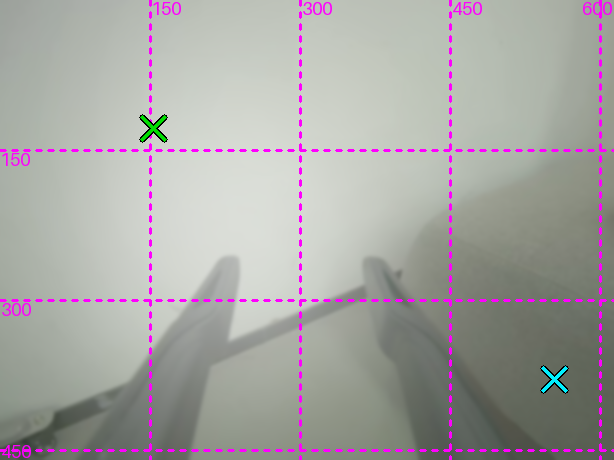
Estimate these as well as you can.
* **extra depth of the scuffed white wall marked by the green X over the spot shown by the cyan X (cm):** 14.3
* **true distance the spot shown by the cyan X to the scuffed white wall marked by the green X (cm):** 67.6
